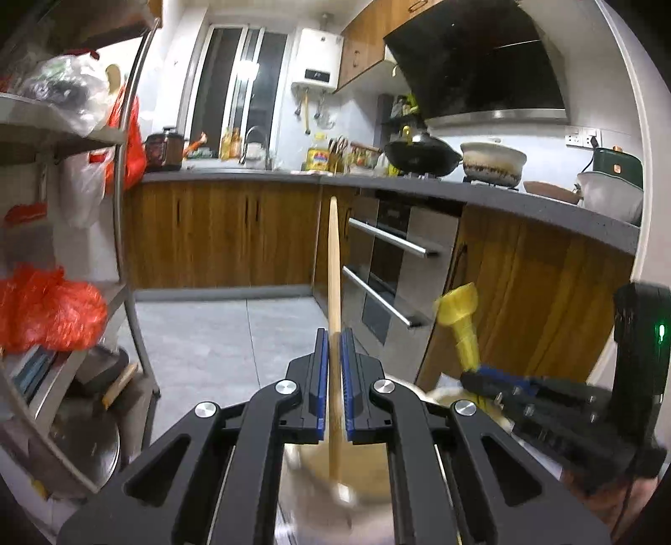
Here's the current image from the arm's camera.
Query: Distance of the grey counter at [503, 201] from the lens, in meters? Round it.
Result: It's roughly 0.41 meters from the lens.
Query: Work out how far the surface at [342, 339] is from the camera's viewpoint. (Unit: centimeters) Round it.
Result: Around 11 centimeters.
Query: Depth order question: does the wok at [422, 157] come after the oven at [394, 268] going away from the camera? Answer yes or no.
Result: Yes
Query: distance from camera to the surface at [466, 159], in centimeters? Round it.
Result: Looks like 73 centimeters.
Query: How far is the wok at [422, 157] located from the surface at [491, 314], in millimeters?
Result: Roughly 753 millimeters in a straight line.
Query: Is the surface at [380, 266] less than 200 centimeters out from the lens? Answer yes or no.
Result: Yes
